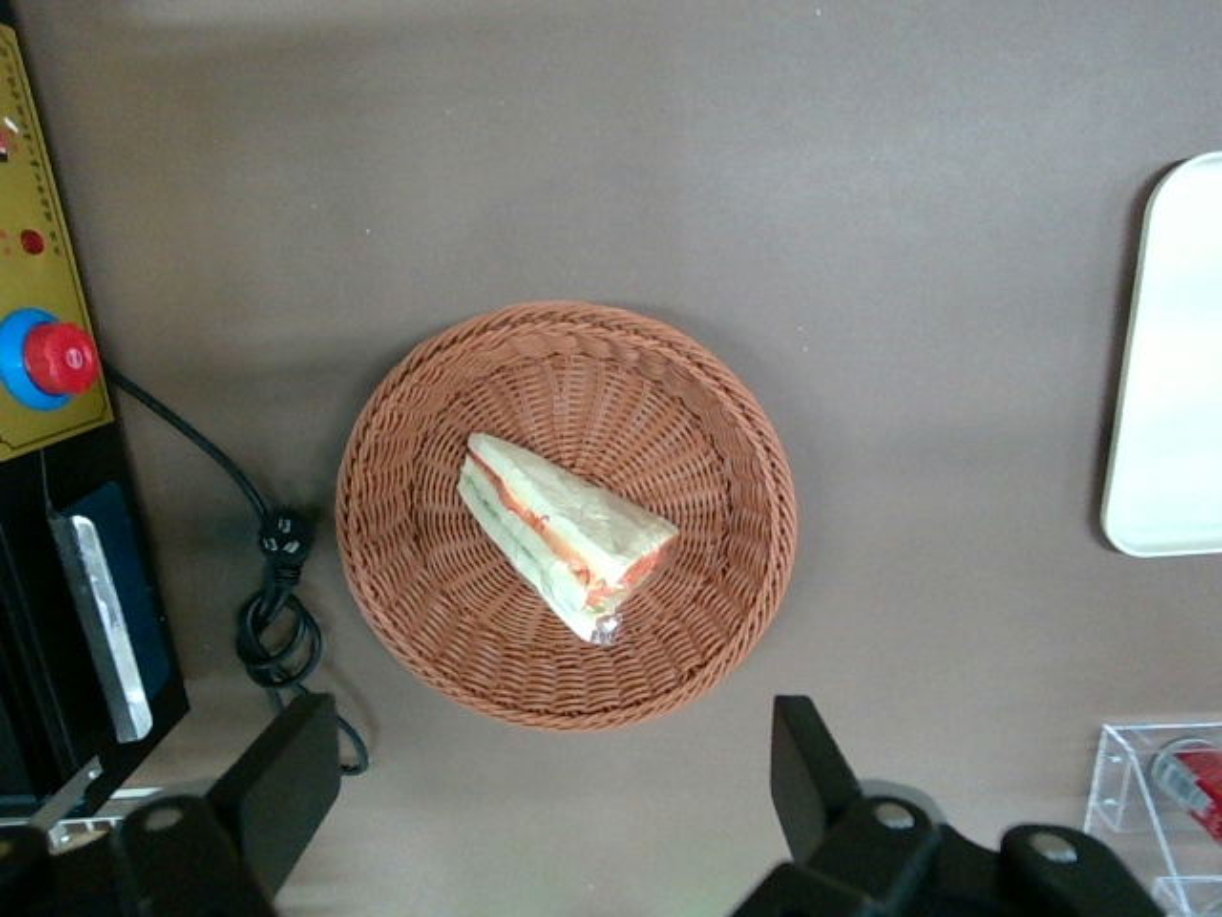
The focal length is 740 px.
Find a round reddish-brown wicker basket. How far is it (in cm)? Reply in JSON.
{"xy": [411, 612], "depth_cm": 51.7}
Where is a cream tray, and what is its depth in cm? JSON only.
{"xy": [1165, 384], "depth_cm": 49.5}
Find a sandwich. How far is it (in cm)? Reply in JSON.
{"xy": [564, 532], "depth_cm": 42.9}
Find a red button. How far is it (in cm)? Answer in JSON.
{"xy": [39, 354], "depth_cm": 41.4}
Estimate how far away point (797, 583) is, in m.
0.54
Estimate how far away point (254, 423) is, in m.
0.51
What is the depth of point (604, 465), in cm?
50.6
